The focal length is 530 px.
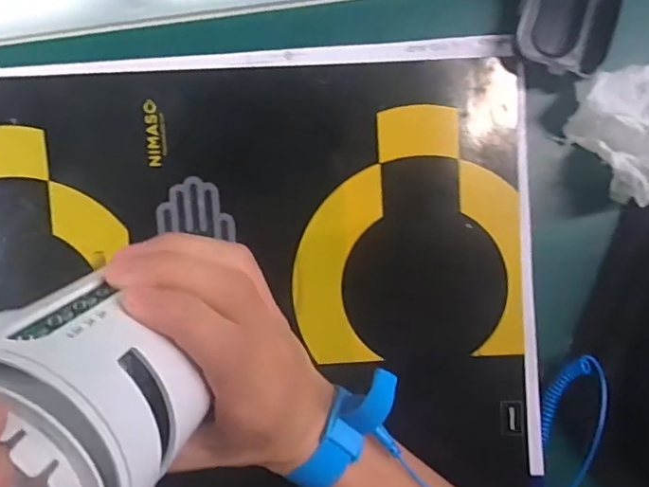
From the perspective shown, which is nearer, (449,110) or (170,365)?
(170,365)

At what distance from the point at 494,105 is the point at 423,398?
7.78 inches

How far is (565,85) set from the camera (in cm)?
28.9

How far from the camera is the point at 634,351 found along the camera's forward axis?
28.6 centimetres

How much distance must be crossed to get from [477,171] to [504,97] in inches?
1.75

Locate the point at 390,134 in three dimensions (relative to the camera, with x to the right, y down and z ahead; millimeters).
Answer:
(37, -61, 292)

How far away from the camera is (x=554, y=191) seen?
302mm

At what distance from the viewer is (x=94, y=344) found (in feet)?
0.544

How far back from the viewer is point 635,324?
28.5 cm

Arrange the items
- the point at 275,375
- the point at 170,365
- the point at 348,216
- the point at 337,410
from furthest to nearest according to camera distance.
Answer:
the point at 348,216 > the point at 337,410 > the point at 275,375 > the point at 170,365

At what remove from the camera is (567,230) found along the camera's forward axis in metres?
0.299

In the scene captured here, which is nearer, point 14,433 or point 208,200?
point 14,433

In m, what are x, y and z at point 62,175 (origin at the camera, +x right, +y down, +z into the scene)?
(-0.148, -0.038, 0.304)

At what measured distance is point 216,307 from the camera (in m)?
0.191

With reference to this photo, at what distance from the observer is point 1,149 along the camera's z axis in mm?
300

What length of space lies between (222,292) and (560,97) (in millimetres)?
222

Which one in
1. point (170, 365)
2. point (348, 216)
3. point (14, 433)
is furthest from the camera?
point (348, 216)

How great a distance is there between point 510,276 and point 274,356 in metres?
0.154

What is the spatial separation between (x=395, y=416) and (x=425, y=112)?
21.4 centimetres

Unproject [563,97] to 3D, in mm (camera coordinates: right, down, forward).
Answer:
(135, -83, 292)

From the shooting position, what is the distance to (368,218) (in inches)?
11.74

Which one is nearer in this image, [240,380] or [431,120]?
[240,380]

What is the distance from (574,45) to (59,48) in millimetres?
285
